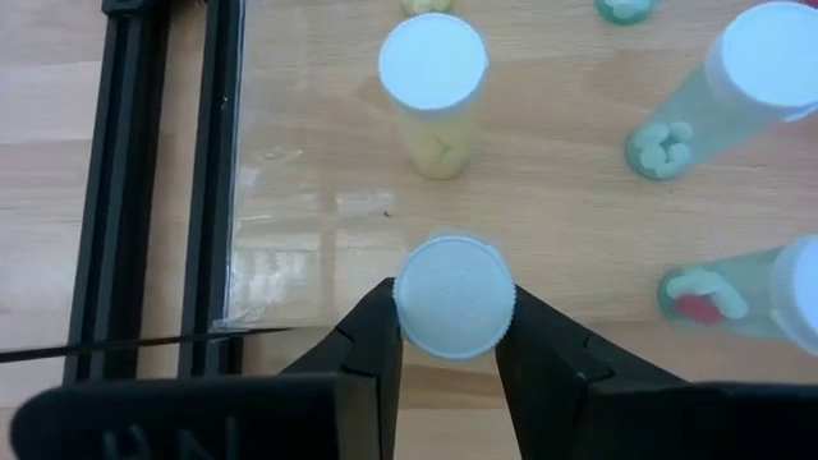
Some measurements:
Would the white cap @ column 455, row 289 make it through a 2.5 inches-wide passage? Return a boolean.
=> true
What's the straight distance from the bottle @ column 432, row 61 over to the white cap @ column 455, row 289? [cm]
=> 6 centimeters
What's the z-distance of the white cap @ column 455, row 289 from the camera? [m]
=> 0.09 meters
